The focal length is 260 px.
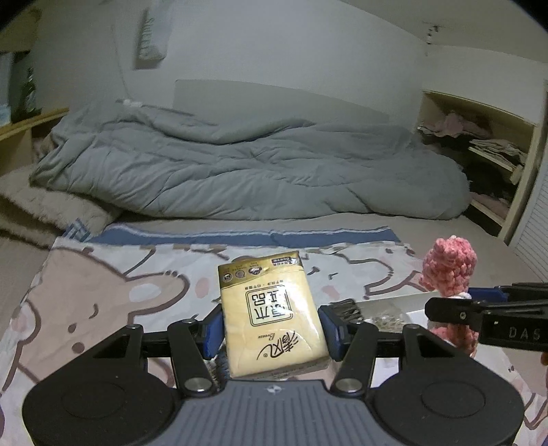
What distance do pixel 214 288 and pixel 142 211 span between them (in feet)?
1.176

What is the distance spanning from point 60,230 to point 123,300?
1.035ft

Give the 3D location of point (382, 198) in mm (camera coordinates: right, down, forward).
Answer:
(405, -197, 883)

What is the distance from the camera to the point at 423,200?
0.937m

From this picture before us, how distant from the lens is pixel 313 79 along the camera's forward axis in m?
1.058

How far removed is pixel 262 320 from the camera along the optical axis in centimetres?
12.3

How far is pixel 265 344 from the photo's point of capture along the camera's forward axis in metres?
0.116

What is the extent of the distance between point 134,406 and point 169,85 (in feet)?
4.117

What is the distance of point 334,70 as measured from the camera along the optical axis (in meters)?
1.044

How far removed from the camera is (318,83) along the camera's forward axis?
1073 mm

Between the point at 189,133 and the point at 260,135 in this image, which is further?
the point at 260,135

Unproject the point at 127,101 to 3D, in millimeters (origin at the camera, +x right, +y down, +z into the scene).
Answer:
(-593, -607, 779)

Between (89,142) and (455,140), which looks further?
(455,140)

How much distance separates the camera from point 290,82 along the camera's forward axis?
104.9 cm

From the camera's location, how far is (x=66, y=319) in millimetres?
340

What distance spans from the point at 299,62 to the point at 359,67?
0.340 metres

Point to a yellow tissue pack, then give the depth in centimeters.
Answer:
(272,308), 12.6 centimeters

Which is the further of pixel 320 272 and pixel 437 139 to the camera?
pixel 437 139
